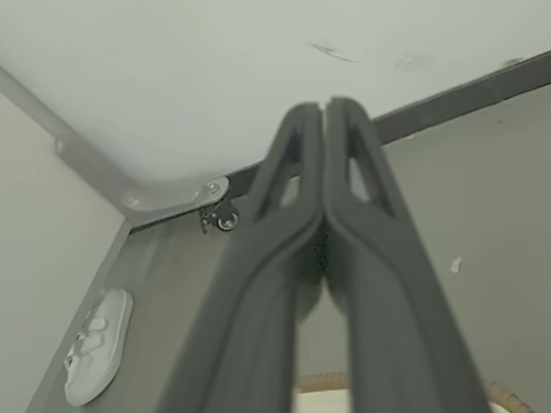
Depth estimate for the point at column 114, row 59, please. Use centimeters. Round it. Don't use digits.
Answer:
Eighty-seven centimetres
Give me the depth of the point at column 317, row 83. Use centimeters. Round it. Don't use digits.
Answer:
Eighty-four centimetres
distance from the point at column 102, row 195 to the point at column 443, row 8? Use centimeters. Round it. Don't use digits.
Answer:
Fifty-nine centimetres
Estimate the camera's range to the point at column 515, row 281. Use centimeters. Round it. Don't use digits.
Answer:
Sixty-four centimetres
From where this photo was taken, how far away is the point at column 138, row 336? Use centimeters. Round it. Don't use digits.
Answer:
Ninety-nine centimetres
From where this photo was taken, how far away is the point at column 102, row 195? Use centimeters. Round it. Don't use digits.
Answer:
One hundred three centimetres
Tell me how far it is between the point at column 114, row 59 and the point at column 317, row 83. Use centimeters. Round it. Don't use digits.
Answer:
Twenty-eight centimetres
distance camera the point at column 308, row 58
Use centimeters. Round it. Don't use digits.
Answer:
Eighty-one centimetres
